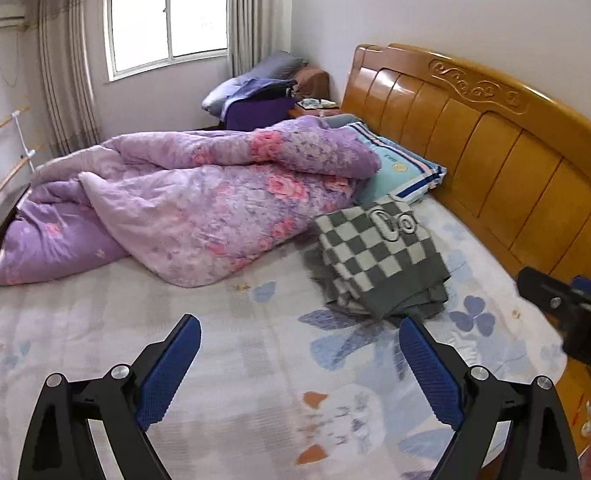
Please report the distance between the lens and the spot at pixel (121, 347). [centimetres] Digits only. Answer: 52.2
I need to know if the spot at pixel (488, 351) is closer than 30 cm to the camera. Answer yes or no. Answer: no
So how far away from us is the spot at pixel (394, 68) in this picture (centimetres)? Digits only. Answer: 107.8
